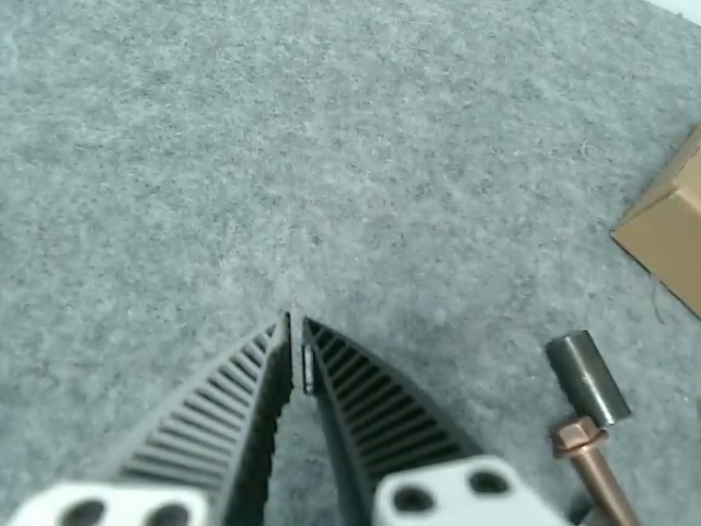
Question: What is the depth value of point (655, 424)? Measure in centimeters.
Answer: 19.6 centimeters, roughly.

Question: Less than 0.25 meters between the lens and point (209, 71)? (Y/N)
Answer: Y

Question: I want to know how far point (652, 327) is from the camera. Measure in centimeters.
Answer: It's 21.1 centimeters away.

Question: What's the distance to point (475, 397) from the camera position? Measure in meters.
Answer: It's about 0.180 meters away.

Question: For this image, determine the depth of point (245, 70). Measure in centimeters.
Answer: Point (245, 70) sits about 20.4 centimeters away.

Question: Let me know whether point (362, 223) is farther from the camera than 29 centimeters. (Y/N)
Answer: N

